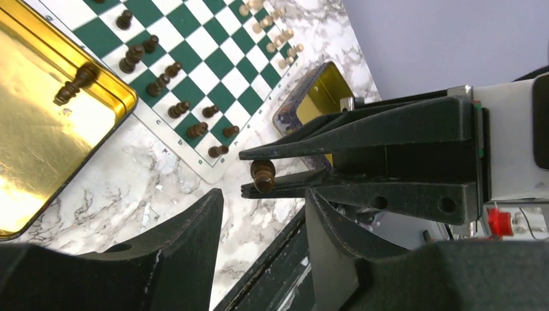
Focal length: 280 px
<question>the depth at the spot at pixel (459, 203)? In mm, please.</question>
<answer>133mm</answer>
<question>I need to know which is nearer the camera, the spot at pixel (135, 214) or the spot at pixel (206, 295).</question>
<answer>The spot at pixel (206, 295)</answer>
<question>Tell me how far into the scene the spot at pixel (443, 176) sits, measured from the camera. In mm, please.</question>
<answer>150mm</answer>
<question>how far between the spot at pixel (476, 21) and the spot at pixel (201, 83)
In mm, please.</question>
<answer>602mm</answer>
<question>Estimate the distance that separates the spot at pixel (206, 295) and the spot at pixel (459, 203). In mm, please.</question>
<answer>122mm</answer>
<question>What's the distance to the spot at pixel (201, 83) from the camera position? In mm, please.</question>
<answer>401mm</answer>
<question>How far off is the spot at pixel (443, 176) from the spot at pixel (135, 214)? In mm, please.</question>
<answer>313mm</answer>
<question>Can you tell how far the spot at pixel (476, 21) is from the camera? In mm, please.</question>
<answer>595mm</answer>
